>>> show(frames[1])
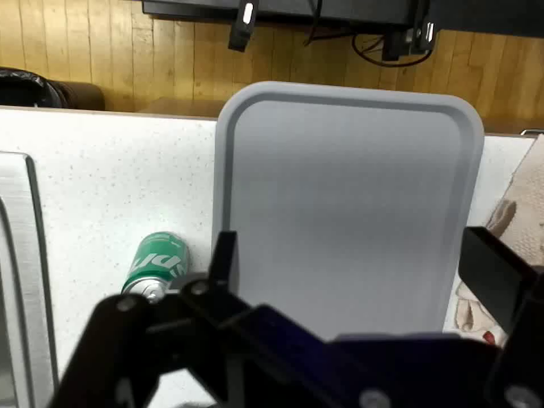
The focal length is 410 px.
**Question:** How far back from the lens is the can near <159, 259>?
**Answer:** 401 millimeters

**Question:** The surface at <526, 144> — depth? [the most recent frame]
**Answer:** 501 millimeters

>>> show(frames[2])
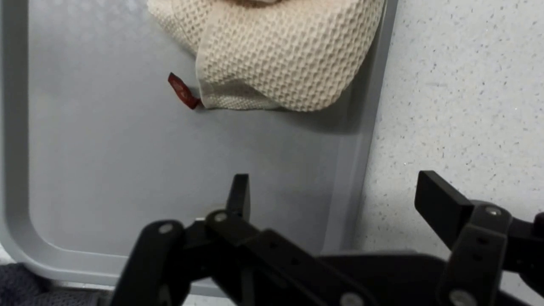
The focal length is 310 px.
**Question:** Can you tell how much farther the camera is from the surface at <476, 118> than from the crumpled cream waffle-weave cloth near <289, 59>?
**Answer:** 89 millimeters

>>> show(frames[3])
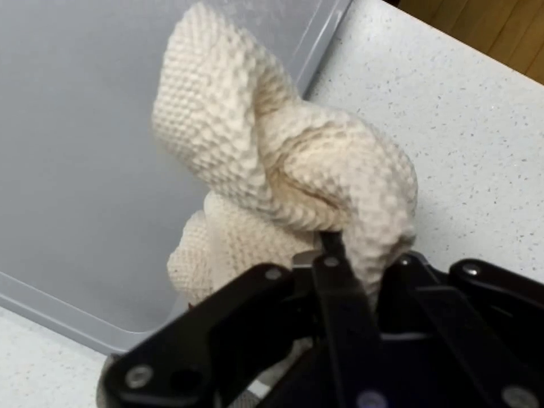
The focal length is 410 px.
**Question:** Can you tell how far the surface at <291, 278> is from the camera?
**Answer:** 119 millimeters

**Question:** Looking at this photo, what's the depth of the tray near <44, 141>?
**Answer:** 348 millimeters

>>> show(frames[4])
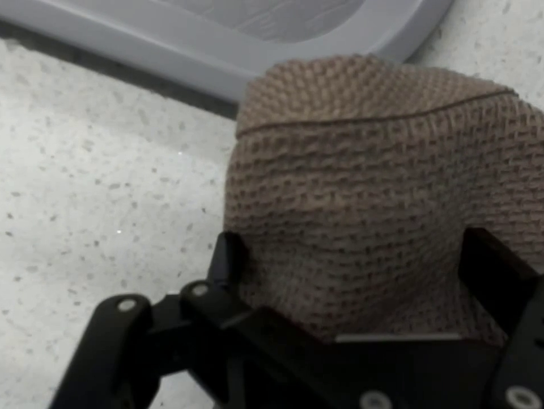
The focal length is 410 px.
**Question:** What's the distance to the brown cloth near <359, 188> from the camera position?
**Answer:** 123 millimeters

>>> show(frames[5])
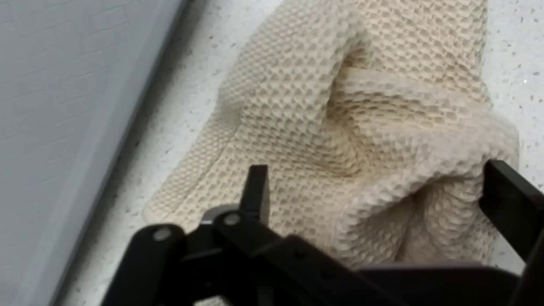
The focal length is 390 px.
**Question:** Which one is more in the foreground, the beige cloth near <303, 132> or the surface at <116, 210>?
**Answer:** The beige cloth near <303, 132>

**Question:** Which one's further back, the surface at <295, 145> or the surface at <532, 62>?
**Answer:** The surface at <532, 62>

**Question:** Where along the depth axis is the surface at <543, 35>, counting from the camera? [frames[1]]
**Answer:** 503 millimeters

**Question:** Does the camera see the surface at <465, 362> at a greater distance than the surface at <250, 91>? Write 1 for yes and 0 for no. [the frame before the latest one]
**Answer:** 0

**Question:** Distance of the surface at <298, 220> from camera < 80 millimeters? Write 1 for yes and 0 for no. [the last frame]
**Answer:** 0

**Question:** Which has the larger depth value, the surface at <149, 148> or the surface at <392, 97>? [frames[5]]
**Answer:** The surface at <149, 148>

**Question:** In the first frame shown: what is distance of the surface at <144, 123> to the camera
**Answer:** 430 millimeters

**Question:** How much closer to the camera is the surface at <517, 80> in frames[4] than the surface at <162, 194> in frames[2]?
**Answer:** 120 millimeters

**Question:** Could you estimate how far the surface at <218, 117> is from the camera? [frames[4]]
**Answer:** 149 millimeters

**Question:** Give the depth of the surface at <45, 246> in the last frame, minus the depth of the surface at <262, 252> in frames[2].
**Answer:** 123 millimeters

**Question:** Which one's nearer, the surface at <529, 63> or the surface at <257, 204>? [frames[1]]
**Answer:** The surface at <257, 204>

